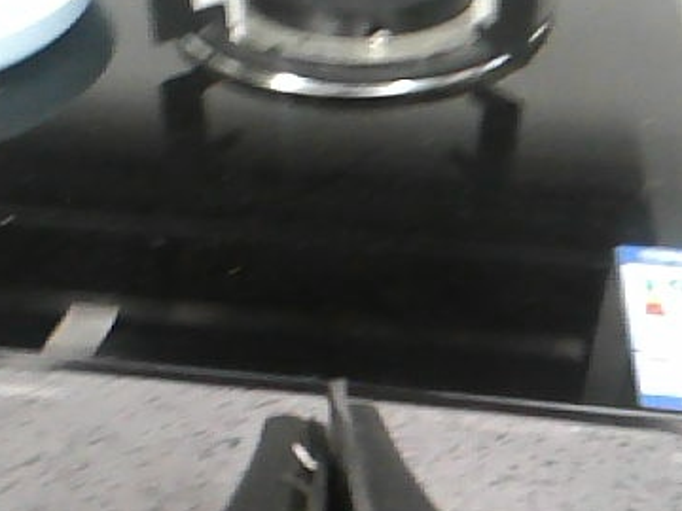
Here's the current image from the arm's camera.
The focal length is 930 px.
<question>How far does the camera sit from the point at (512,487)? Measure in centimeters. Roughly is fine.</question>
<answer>Approximately 24 centimeters</answer>
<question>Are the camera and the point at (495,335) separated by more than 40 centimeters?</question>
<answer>No</answer>
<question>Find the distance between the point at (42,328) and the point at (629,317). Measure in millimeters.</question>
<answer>Approximately 174 millimeters</answer>
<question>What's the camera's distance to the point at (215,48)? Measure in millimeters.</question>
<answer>Approximately 392 millimeters</answer>
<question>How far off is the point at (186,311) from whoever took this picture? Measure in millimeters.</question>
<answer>Approximately 284 millimeters</answer>
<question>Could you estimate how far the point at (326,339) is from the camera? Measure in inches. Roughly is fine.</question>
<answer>Approximately 11 inches</answer>
